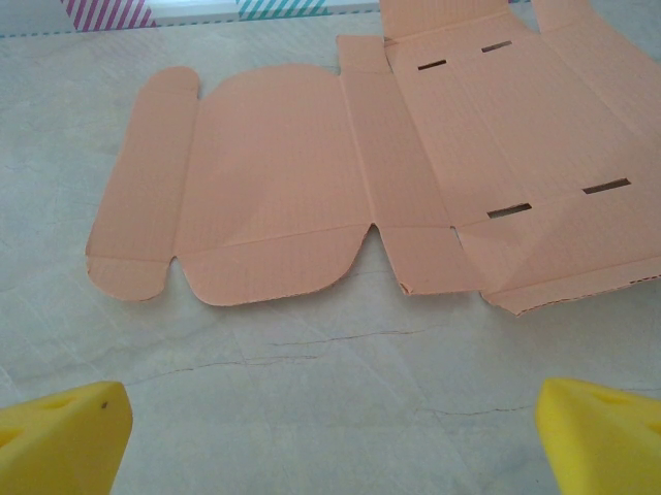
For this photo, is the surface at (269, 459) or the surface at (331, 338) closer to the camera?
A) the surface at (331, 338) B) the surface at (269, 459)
B)
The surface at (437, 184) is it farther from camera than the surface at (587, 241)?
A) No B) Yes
B)
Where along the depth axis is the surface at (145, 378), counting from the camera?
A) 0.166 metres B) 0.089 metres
A)
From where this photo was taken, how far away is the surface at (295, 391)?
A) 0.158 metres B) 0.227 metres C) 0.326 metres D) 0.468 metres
A)
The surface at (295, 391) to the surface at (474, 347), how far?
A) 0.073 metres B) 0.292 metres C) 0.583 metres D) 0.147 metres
A)
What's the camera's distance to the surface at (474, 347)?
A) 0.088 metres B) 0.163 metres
B)
